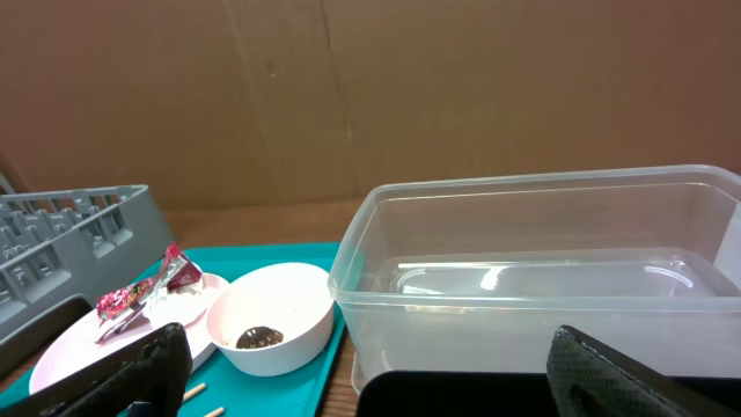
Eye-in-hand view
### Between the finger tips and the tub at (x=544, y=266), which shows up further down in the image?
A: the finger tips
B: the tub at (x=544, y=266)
A

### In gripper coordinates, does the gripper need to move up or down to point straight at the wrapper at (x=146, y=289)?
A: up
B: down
B

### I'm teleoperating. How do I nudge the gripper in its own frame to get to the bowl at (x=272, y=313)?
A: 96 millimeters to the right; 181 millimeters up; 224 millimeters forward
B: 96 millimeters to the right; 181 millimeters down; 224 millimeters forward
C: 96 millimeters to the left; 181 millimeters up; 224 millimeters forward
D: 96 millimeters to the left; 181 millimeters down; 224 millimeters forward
D

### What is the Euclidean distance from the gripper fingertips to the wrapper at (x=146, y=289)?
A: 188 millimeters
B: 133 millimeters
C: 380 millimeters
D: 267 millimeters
C

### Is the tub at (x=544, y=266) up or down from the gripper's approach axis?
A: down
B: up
A

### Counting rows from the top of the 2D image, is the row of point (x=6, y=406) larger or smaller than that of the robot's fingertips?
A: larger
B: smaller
A

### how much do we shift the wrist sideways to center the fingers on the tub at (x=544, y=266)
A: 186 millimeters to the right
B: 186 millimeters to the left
A

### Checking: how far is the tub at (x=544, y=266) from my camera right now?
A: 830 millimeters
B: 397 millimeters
B

